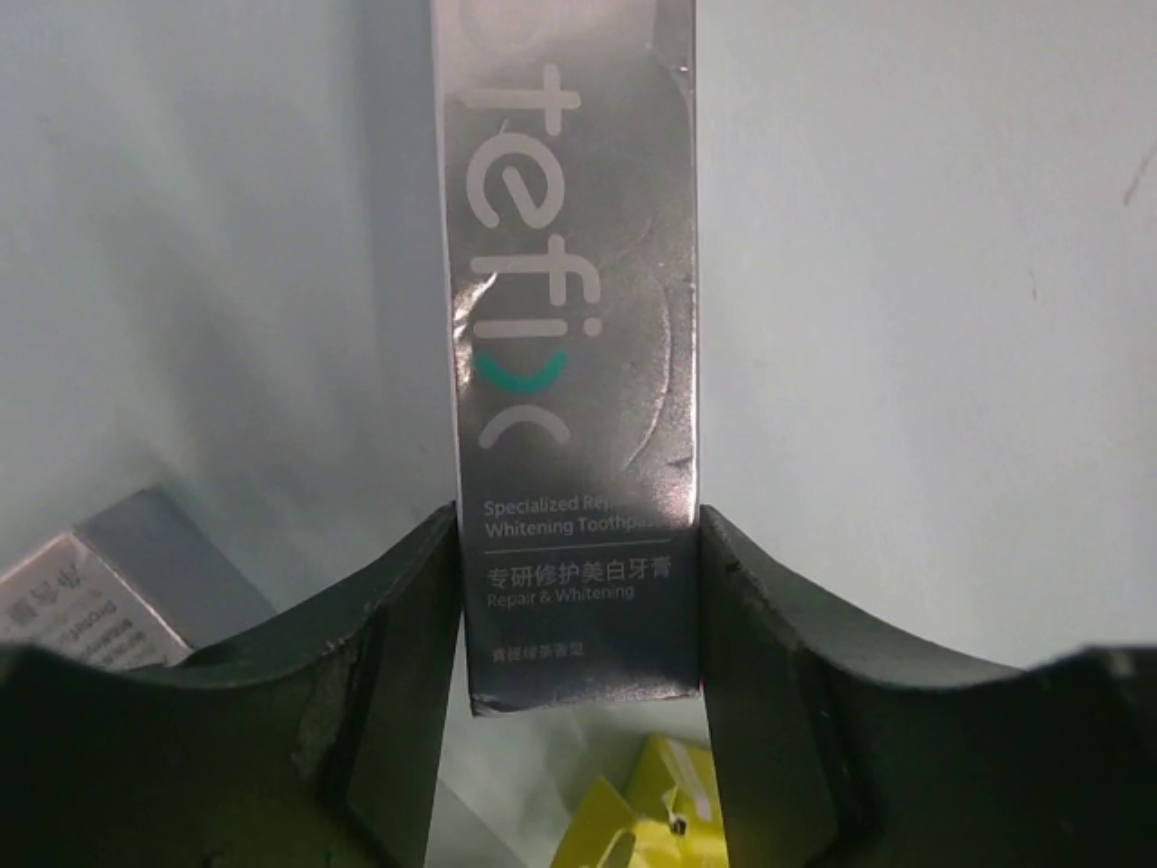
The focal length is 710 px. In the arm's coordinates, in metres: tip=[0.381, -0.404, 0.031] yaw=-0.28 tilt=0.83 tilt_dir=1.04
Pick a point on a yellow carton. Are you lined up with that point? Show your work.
Yellow carton: pixel (669, 818)
Going straight down, the gripper lands at: (576, 523)
Error right in the image ≈ 0.016 m
Error up in the image ≈ -0.061 m
Image right, in the arm's axes = (cos(yaw), sin(yaw)) = (cos(-0.28), sin(-0.28)) = (0.961, -0.276)
Image up, in the arm's axes = (-sin(yaw), cos(yaw)) = (0.276, 0.961)
Move = error right * image right + error up * image up = 0.016 * (0.961, -0.276) + (-0.061) * (0.276, 0.961) = (-0.001, -0.063) m
Target = tip + move = (0.381, -0.404) + (-0.001, -0.063) = (0.380, -0.467) m
Length of the move = sqrt((-0.001)^2 + (-0.063)^2) = 0.063 m
Lined up (within 0.02 m)? 0.063 >= 0.02, so no
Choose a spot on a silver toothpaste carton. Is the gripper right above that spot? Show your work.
Silver toothpaste carton: pixel (568, 98)
Going straight down, the gripper lands at: (576, 523)
Error right in the image ≈ -0.007 m
Error up in the image ≈ 0.076 m
Image right, in the arm's axes = (cos(yaw), sin(yaw)) = (cos(-0.28), sin(-0.28)) = (0.961, -0.276)
Image up, in the arm's axes = (-sin(yaw), cos(yaw)) = (0.276, 0.961)
Move = error right * image right + error up * image up = -0.007 * (0.961, -0.276) + 0.076 * (0.276, 0.961) = (0.014, 0.075) m
Target = tip + move = (0.381, -0.404) + (0.014, 0.075) = (0.395, -0.329) m
Length of the move = sqrt(0.014^2 + 0.075^2) = 0.076 m
Lined up (within 0.02 m)? 0.076 >= 0.02, so no
